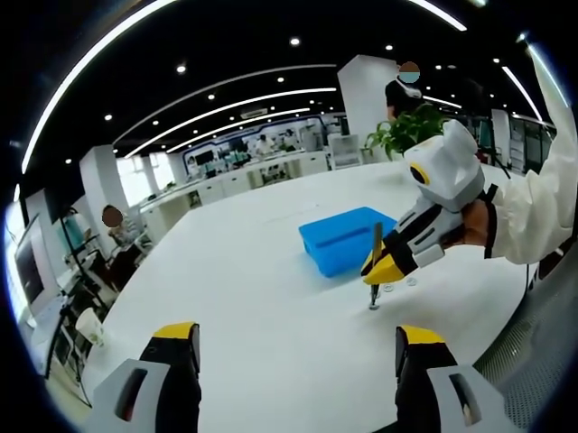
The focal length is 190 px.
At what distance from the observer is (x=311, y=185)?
2.902ft

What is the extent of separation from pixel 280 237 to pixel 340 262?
0.210 metres

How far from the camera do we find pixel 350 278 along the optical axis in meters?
0.299

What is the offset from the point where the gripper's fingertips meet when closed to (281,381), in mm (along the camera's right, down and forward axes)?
(-25, 106, 52)

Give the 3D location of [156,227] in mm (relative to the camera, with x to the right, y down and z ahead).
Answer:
(-2387, -120, 2504)

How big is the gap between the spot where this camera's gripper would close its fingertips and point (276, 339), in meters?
0.137

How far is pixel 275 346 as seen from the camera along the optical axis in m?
0.212

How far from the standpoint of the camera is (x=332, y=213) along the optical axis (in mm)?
543

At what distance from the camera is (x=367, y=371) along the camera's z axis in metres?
0.159

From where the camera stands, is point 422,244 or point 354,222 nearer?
point 422,244

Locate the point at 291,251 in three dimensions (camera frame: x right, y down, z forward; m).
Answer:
(-0.020, 0.035, 0.408)

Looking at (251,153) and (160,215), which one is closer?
(160,215)

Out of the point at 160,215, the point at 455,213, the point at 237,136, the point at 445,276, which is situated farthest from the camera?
the point at 237,136

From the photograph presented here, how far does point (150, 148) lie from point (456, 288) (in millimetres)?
6670

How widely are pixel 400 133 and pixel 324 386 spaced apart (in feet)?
2.493

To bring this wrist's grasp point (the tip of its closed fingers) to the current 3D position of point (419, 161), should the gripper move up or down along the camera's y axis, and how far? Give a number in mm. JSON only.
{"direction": "up", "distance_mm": 126}

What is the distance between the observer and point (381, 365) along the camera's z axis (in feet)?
0.524

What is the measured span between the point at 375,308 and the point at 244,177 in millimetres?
2629

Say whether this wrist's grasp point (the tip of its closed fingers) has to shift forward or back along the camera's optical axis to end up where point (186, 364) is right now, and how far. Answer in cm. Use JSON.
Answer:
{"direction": "back", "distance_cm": 5.9}

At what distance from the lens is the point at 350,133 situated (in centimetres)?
341.4

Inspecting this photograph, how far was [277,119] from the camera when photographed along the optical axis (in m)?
4.738

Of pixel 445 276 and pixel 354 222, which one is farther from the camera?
pixel 354 222

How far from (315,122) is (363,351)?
582.1 cm

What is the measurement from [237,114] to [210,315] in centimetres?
580.2

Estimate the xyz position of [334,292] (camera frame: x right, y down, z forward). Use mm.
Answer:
(52, 88, 279)

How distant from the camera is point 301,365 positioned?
0.183 m

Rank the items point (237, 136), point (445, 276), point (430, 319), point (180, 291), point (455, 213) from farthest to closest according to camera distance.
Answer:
1. point (237, 136)
2. point (180, 291)
3. point (445, 276)
4. point (430, 319)
5. point (455, 213)
